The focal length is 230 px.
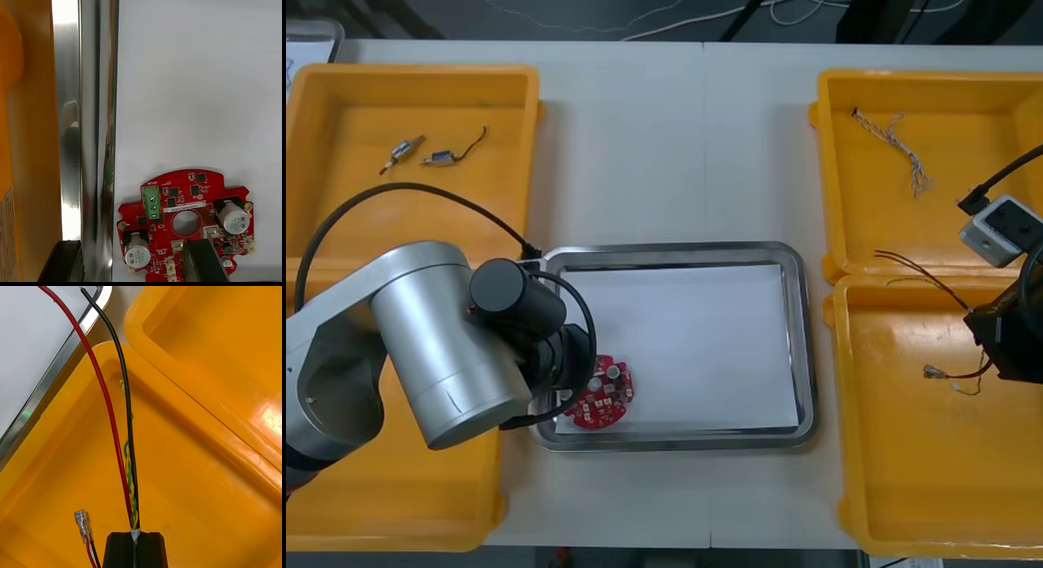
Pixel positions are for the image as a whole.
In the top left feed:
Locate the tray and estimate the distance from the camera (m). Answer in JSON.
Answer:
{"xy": [93, 103], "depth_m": 0.115}

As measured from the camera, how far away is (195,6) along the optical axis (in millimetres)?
118

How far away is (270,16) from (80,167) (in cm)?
12.9

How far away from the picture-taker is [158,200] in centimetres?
14.8

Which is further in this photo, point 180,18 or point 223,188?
point 223,188

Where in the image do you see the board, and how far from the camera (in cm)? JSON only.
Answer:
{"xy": [185, 223], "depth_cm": 15.6}

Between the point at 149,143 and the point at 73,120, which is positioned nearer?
the point at 73,120

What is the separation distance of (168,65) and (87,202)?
8.8 centimetres

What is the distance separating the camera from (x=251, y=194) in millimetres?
159

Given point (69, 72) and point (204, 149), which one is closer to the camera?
point (69, 72)

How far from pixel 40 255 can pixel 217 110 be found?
15.1 cm

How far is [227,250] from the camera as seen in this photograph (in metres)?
0.159

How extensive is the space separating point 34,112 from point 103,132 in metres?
0.040

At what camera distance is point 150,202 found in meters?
0.147

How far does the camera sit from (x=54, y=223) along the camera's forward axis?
0.149 metres

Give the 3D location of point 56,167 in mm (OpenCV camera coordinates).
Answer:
(-51, 16, 137)

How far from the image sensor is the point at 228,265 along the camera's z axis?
0.161 meters

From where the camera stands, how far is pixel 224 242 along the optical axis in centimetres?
15.7

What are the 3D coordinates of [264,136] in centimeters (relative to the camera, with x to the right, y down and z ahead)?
(7.7, -0.3, 14.6)
